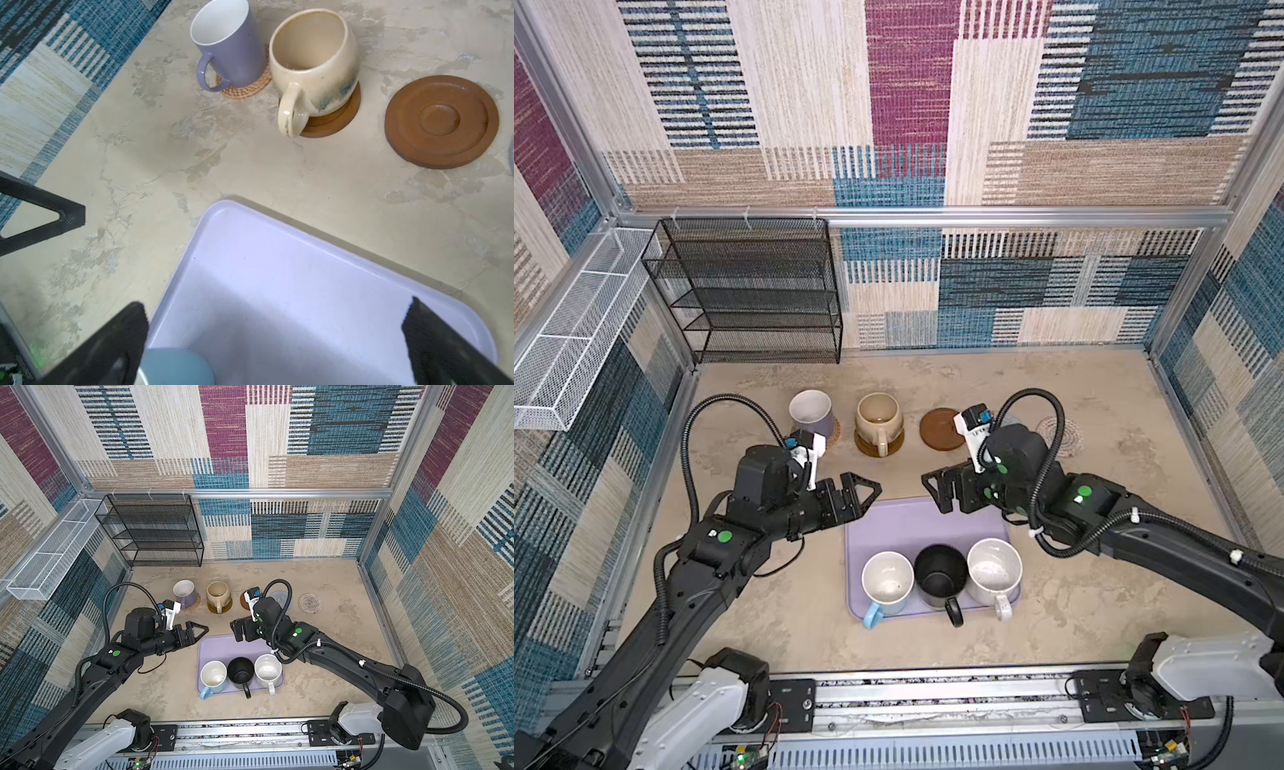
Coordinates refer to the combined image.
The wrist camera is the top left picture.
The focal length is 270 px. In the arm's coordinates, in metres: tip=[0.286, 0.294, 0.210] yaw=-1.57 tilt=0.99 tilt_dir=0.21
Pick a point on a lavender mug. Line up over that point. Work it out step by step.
Lavender mug: at (230, 43)
Spot straight below the gripper: (335, 319)
Offset right in the image ≈ -0.089 m
Offset up in the image ≈ 0.293 m
Image right, in the arm's axes = (cos(yaw), sin(yaw)) = (cos(-1.57), sin(-1.57)) = (0.001, -1.000)
Image up, in the arm's axes = (-sin(yaw), cos(yaw)) = (1.000, 0.001)
Move = offset right · image right + offset up · image up = -0.089 · (0.001, -1.000) + 0.293 · (1.000, 0.001) = (0.293, 0.089) m
Target = tip + move = (0.286, 0.294) + (0.293, 0.089) = (0.579, 0.383) m
Length of the move = √(0.293² + 0.089²) = 0.306 m
Lined up before moving (within 0.02 m)? 0.306 ≥ 0.02, so no
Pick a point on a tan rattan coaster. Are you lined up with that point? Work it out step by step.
Tan rattan coaster: at (245, 90)
Spot straight below the gripper: (335, 319)
Offset right in the image ≈ -0.101 m
Offset up in the image ≈ 0.292 m
Image right, in the arm's axes = (cos(yaw), sin(yaw)) = (cos(-1.57), sin(-1.57)) = (0.001, -1.000)
Image up, in the arm's axes = (-sin(yaw), cos(yaw)) = (1.000, 0.001)
Move = offset right · image right + offset up · image up = -0.101 · (0.001, -1.000) + 0.292 · (1.000, 0.001) = (0.292, 0.101) m
Target = tip + move = (0.286, 0.294) + (0.292, 0.101) = (0.578, 0.395) m
Length of the move = √(0.292² + 0.101²) = 0.309 m
Lined up (within 0.02 m)? 0.309 ≥ 0.02, so no
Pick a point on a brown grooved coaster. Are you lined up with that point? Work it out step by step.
Brown grooved coaster: at (442, 121)
Spot straight below the gripper: (335, 319)
Offset right in the image ≈ 0.139 m
Offset up in the image ≈ 0.181 m
Image right, in the arm's axes = (cos(yaw), sin(yaw)) = (cos(-1.57), sin(-1.57)) = (0.001, -1.000)
Image up, in the arm's axes = (-sin(yaw), cos(yaw)) = (1.000, 0.001)
Move = offset right · image right + offset up · image up = 0.139 · (0.001, -1.000) + 0.181 · (1.000, 0.001) = (0.181, -0.139) m
Target = tip + move = (0.286, 0.294) + (0.181, -0.139) = (0.467, 0.155) m
Length of the move = √(0.181² + (-0.139)²) = 0.228 m
Lined up (within 0.02 m)? 0.228 ≥ 0.02, so no
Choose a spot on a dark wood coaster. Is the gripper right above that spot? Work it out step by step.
Dark wood coaster: at (331, 123)
Spot straight below the gripper: (335, 319)
Offset right in the image ≈ 0.021 m
Offset up in the image ≈ 0.203 m
Image right, in the arm's axes = (cos(yaw), sin(yaw)) = (cos(-1.57), sin(-1.57)) = (0.001, -1.000)
Image up, in the arm's axes = (-sin(yaw), cos(yaw)) = (1.000, 0.001)
Move = offset right · image right + offset up · image up = 0.021 · (0.001, -1.000) + 0.203 · (1.000, 0.001) = (0.203, -0.021) m
Target = tip + move = (0.286, 0.294) + (0.203, -0.021) = (0.489, 0.273) m
Length of the move = √(0.203² + (-0.021)²) = 0.204 m
Lined up (within 0.02 m)? 0.204 ≥ 0.02, so no
